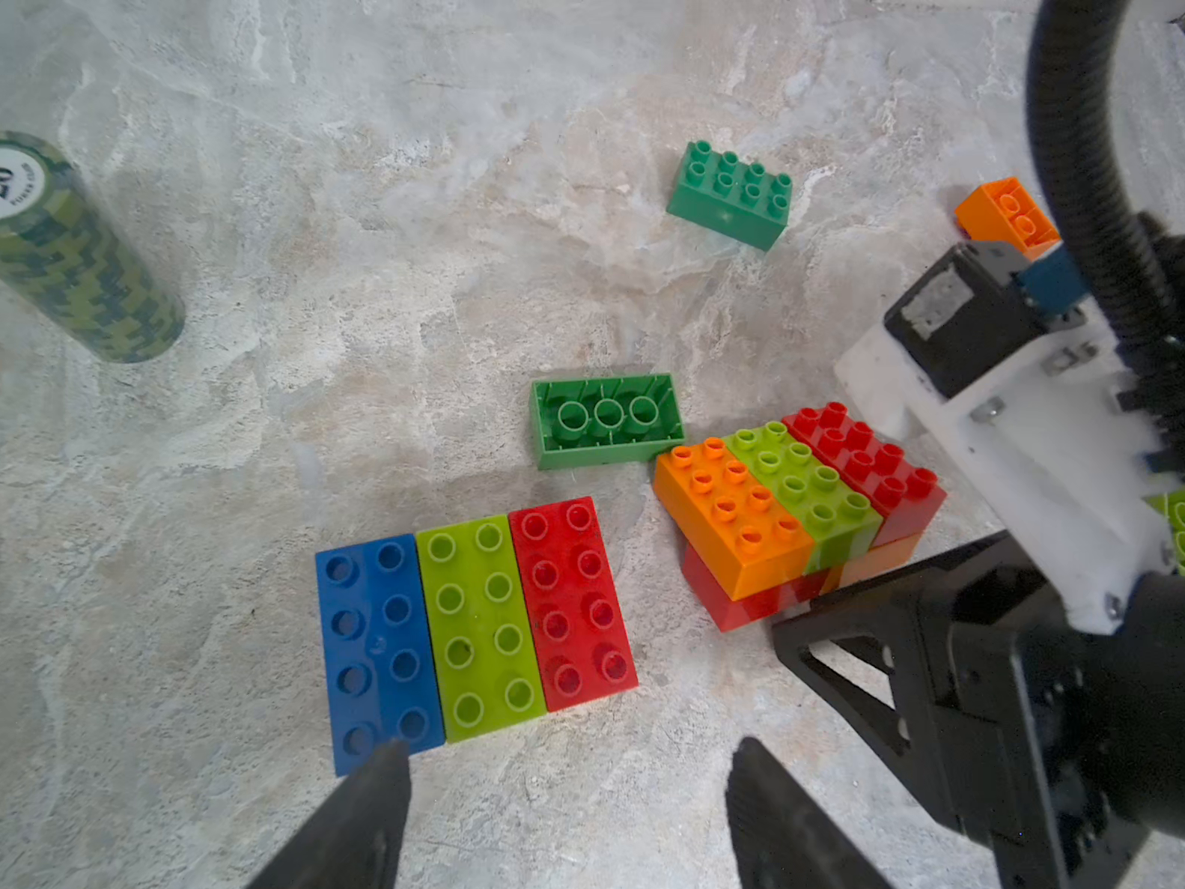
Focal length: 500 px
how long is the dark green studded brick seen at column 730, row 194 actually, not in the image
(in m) 0.063 m or so.
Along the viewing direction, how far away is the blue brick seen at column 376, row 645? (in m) Looks like 0.152 m.
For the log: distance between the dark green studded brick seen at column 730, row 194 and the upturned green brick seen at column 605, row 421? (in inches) It's about 5.7 in.
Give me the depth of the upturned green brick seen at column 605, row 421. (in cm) I'd say 22.1 cm.
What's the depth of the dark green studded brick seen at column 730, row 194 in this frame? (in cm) The dark green studded brick seen at column 730, row 194 sits about 26.9 cm away.
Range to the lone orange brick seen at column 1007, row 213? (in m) Looks like 0.297 m.
